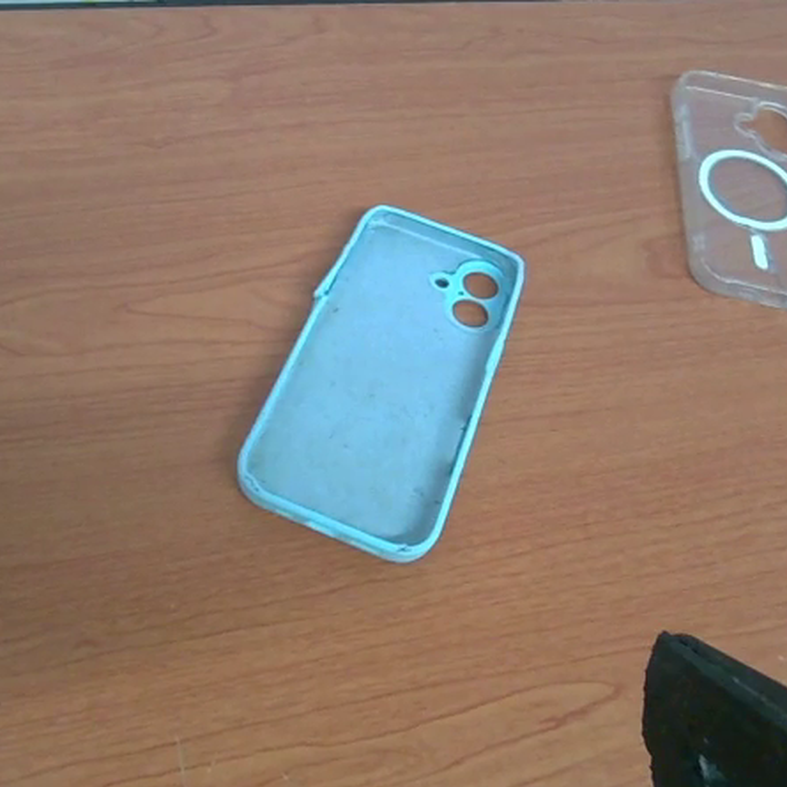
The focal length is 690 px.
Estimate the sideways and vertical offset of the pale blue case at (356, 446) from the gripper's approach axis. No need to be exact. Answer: 2 cm to the right, 4 cm down.
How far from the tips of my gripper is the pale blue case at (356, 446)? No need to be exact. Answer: 17 cm.
